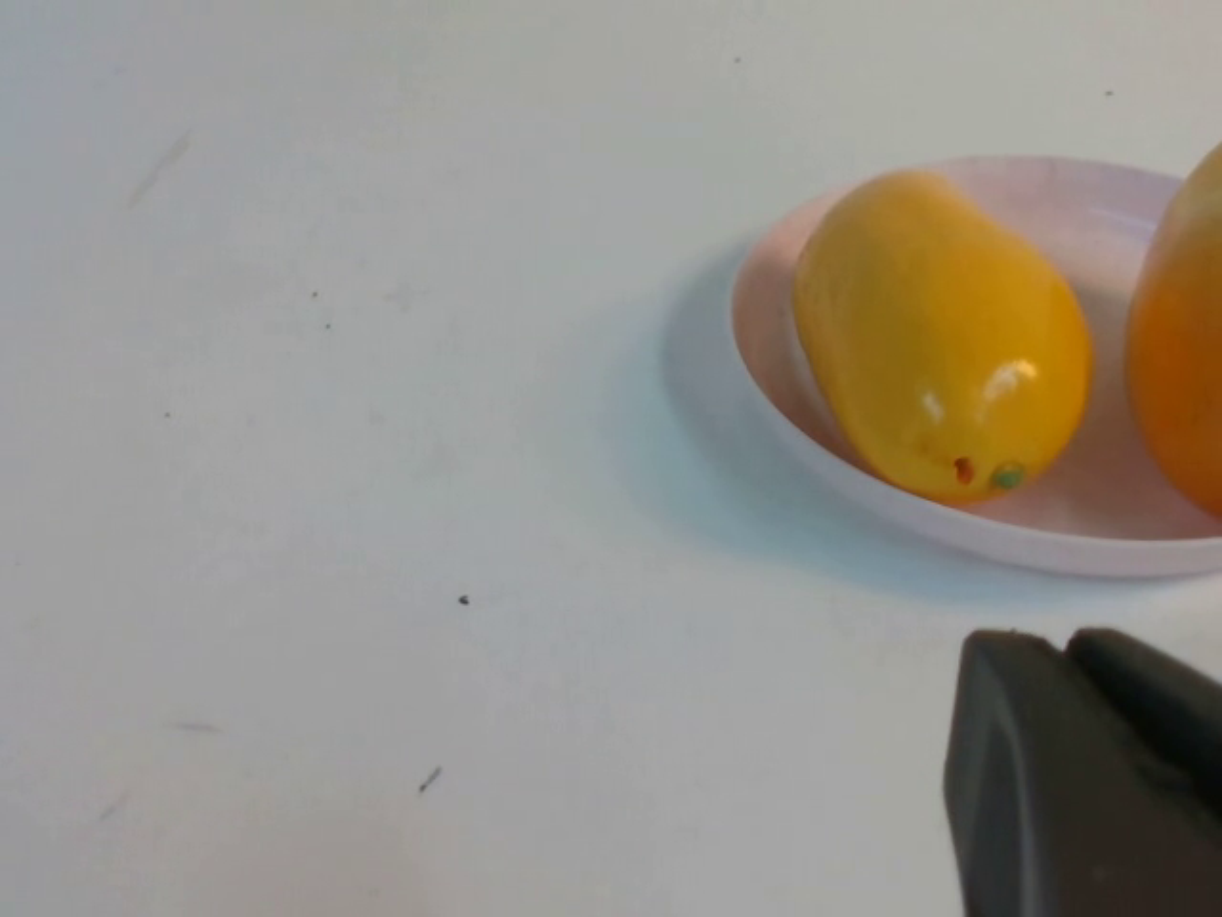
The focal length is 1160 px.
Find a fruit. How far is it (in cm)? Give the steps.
Position in the image: (940, 356)
Edges: (836, 422), (1042, 254)
Size in the image = √((1042 − 836)² + (422 − 254)²) = 266 px
True size ≈ 6.5 cm
Distance from the camera = focal length × true size ÷ size in the image = 1160 × 6.5 ÷ 266 = 28.3 cm
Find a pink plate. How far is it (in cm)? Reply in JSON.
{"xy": [1070, 545], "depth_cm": 27.2}
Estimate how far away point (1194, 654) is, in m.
0.26
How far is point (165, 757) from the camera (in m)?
0.25
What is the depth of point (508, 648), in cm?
27.3
